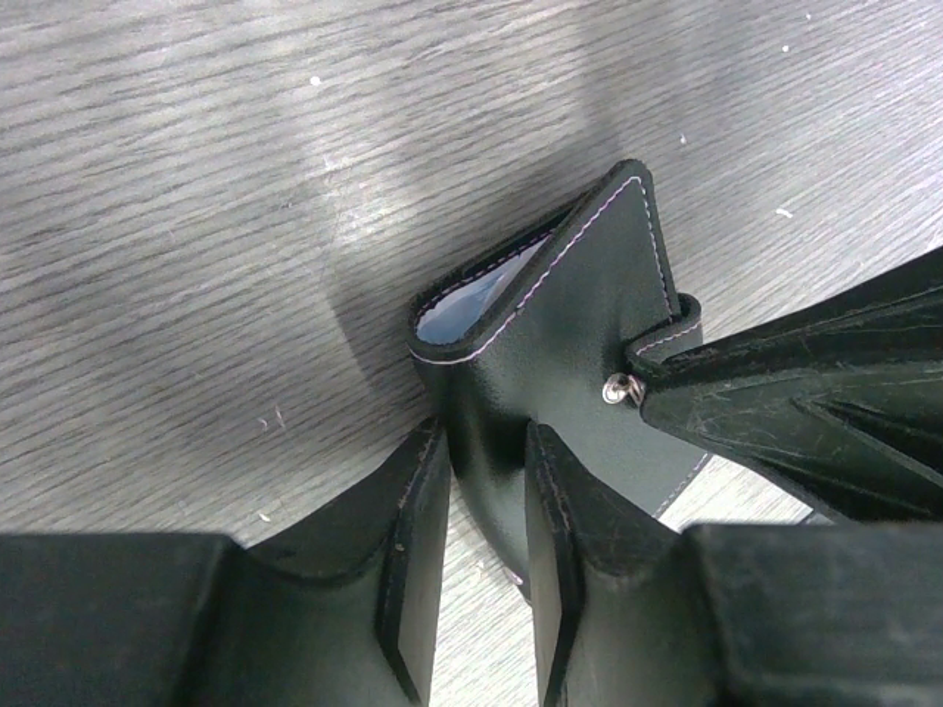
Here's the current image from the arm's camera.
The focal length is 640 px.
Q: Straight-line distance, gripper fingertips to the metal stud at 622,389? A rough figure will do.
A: 4 cm
